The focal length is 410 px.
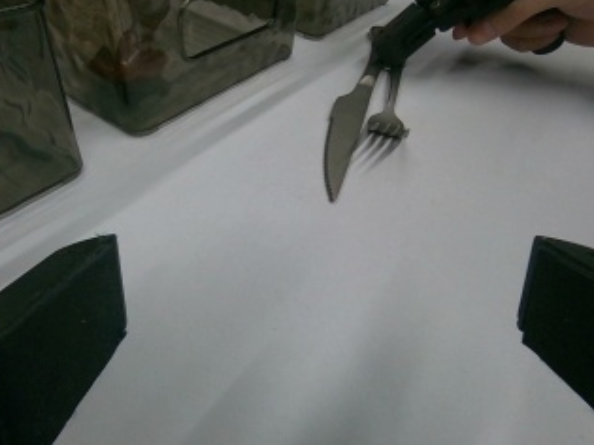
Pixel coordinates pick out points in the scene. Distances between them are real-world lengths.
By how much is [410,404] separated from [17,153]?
17.6 cm

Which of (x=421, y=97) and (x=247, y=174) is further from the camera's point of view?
(x=421, y=97)

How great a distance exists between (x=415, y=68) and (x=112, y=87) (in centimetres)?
22.4

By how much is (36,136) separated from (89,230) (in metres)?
0.043

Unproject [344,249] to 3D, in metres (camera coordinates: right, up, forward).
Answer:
(0.021, -0.012, 0.183)

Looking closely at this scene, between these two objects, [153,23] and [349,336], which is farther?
[153,23]

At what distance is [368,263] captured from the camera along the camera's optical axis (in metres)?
0.180

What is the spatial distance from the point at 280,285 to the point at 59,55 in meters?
0.170

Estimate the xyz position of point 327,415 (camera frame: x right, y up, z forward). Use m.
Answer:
(0.010, -0.063, 0.133)

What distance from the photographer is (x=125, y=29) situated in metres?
0.177

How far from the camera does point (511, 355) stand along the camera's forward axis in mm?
158

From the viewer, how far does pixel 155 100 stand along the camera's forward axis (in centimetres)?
21.1

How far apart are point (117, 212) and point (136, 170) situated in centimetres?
2.9

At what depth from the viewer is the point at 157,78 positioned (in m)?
0.204

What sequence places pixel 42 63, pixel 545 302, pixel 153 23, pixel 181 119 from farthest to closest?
pixel 181 119 → pixel 153 23 → pixel 42 63 → pixel 545 302

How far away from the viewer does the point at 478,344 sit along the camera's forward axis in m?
0.160

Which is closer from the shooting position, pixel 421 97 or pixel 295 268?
pixel 295 268

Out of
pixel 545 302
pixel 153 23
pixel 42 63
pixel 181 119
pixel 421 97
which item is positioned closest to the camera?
pixel 545 302

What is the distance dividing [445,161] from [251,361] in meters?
0.165

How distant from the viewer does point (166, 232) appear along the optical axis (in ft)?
0.575

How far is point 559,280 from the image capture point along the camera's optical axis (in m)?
0.079

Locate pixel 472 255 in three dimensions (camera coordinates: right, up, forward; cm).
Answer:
(8.1, -1.5, 19.2)

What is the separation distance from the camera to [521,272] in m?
0.189
